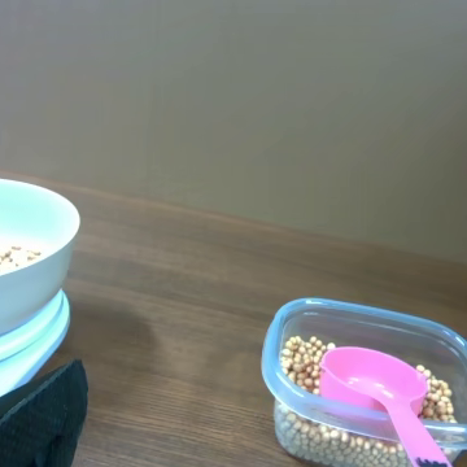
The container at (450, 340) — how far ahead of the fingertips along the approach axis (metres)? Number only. 0.197
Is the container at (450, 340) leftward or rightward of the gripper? right
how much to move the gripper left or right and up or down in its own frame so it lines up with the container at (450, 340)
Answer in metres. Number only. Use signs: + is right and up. (0.125, -0.145)
